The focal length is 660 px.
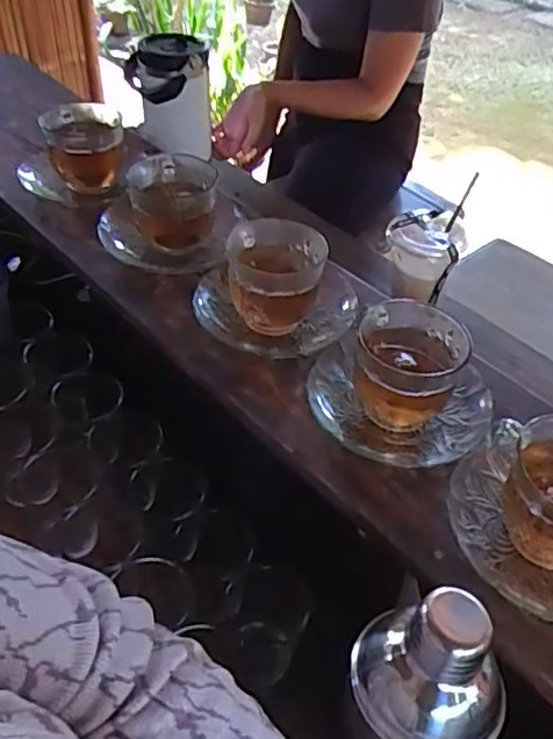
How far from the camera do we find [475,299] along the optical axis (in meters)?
1.079

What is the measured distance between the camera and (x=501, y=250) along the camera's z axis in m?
1.144

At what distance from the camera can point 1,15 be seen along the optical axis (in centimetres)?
126.4

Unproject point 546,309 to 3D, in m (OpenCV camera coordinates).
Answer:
(0.431, -0.096, 1.033)

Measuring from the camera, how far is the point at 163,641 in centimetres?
36.3

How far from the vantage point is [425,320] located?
488mm

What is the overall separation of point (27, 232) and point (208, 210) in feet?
1.141

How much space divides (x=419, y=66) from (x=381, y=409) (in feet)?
2.870

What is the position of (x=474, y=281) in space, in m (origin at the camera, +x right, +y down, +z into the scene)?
(0.334, -0.148, 1.095)

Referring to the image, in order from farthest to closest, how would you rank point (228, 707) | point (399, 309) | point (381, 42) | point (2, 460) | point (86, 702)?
point (381, 42) → point (2, 460) → point (399, 309) → point (228, 707) → point (86, 702)

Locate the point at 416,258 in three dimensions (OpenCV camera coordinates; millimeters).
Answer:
(156, -124, 724)

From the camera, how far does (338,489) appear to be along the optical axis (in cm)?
46.1

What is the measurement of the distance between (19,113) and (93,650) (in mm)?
672

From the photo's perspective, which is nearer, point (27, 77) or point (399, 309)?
point (399, 309)

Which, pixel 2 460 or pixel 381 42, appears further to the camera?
pixel 381 42

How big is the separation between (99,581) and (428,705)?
0.182 meters

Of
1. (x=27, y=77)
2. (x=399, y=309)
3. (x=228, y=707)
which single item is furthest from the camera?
(x=27, y=77)

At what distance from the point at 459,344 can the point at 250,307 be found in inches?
6.52

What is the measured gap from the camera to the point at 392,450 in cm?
46.6

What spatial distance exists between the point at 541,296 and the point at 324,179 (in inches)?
19.60

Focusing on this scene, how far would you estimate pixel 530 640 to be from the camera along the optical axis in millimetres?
384

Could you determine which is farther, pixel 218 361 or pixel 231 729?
pixel 218 361

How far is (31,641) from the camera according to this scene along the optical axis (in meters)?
0.291
